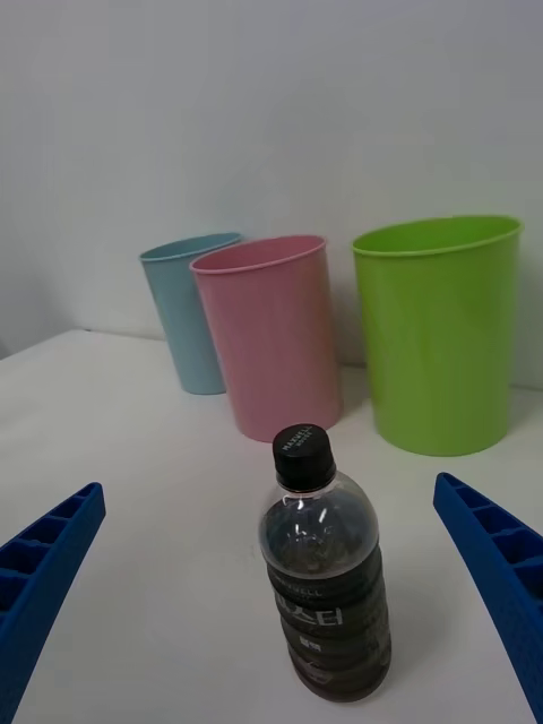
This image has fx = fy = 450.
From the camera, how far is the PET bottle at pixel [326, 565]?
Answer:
8.9 inches.
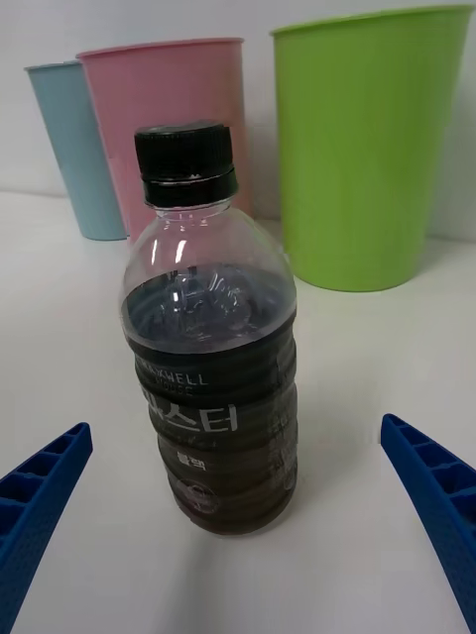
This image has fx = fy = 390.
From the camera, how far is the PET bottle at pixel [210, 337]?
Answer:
5.0 inches.
